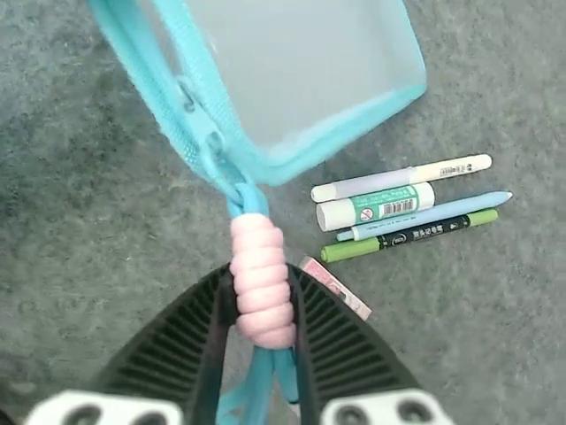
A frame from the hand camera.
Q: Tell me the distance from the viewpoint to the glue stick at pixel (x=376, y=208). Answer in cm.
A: 27.2
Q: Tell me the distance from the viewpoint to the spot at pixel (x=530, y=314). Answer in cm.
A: 32.0
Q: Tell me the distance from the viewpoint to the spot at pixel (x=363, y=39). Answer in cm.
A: 28.3
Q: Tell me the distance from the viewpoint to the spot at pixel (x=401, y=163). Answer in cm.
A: 29.3
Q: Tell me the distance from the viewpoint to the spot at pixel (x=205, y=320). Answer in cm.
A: 10.6
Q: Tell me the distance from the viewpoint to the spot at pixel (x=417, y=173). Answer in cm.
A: 28.8
